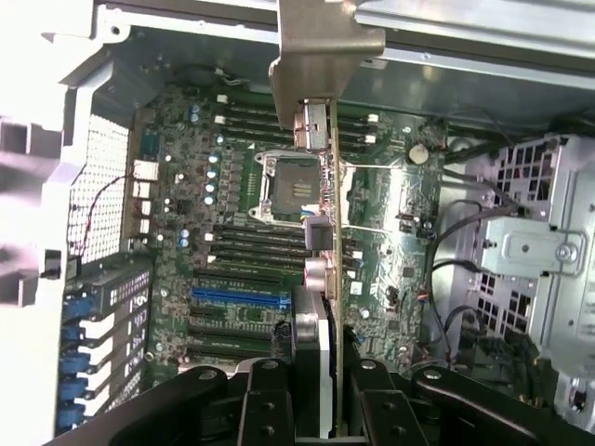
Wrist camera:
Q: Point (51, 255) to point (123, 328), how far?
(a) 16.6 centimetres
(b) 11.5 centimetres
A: b
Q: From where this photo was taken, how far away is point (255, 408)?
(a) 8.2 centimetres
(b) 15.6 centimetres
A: a
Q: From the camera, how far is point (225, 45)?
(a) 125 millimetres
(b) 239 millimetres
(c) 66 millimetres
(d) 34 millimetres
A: b
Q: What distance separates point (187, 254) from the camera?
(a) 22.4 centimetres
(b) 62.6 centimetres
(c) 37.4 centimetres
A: c
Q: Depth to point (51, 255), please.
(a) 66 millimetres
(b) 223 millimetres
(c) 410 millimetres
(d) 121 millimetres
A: b
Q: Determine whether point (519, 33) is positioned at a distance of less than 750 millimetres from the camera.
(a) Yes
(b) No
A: a
